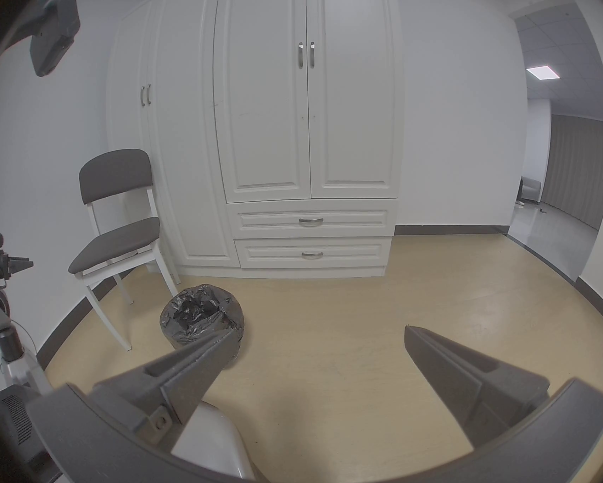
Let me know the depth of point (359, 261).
0.921m
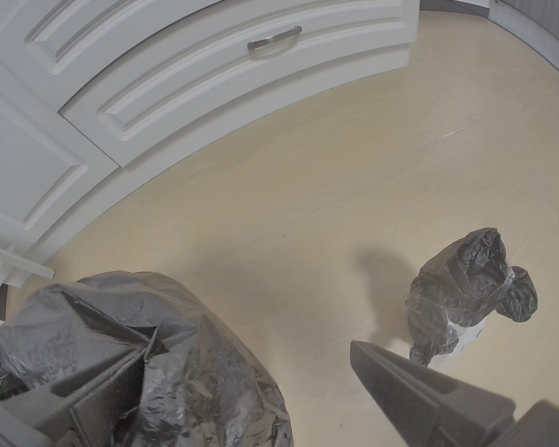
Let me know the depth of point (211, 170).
0.428m
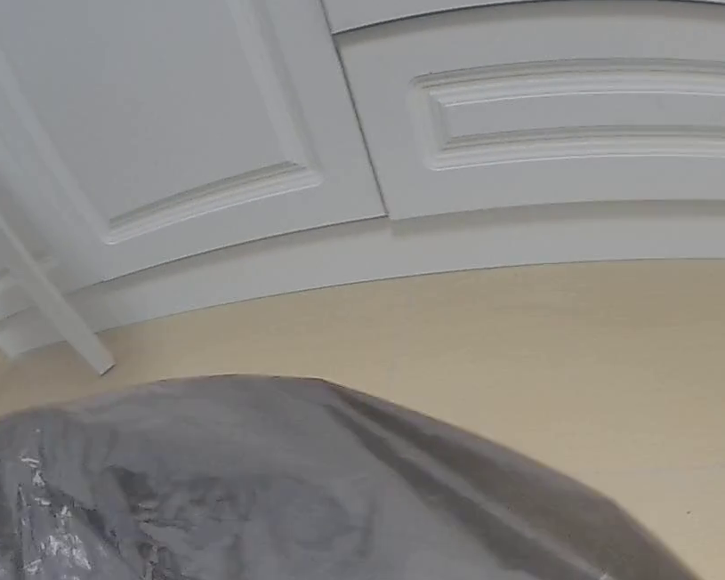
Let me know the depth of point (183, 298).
0.634m
